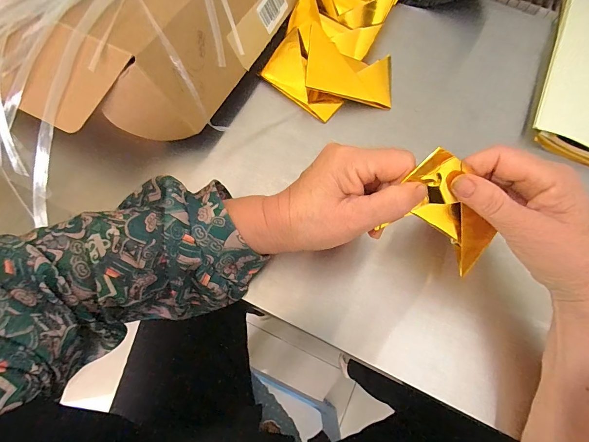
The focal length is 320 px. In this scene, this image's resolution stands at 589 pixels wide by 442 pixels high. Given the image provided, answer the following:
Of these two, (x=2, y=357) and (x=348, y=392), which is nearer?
(x=2, y=357)

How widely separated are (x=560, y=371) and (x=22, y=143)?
487 millimetres

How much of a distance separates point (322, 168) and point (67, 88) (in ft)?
0.740

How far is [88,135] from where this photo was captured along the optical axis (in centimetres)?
29.8

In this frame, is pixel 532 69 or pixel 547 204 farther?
pixel 532 69

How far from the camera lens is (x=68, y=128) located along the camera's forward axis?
0.888ft

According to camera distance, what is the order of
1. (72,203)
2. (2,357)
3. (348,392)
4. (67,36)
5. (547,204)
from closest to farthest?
1. (2,357)
2. (547,204)
3. (67,36)
4. (72,203)
5. (348,392)

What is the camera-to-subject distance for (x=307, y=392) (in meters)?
0.951

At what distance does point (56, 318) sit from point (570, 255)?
34.3cm

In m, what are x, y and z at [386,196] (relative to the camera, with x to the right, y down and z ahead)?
(0.064, -0.017, 0.220)

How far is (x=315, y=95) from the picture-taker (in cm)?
36.7

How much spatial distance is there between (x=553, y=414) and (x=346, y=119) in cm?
31.2

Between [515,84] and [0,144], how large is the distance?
1.822 ft

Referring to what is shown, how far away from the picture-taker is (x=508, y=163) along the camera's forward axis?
0.739 feet

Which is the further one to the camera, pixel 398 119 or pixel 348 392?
pixel 348 392

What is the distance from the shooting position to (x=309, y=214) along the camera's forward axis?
228 mm

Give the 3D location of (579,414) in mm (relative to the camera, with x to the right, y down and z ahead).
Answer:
(193, 131, 216)

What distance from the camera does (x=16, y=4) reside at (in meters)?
0.263

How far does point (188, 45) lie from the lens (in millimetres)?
290

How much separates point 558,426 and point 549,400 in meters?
0.016

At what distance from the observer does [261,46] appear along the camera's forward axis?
1.162 feet

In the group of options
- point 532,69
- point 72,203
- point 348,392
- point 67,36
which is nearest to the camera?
point 67,36

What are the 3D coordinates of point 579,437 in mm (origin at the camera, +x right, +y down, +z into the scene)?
(190, 144, 213)
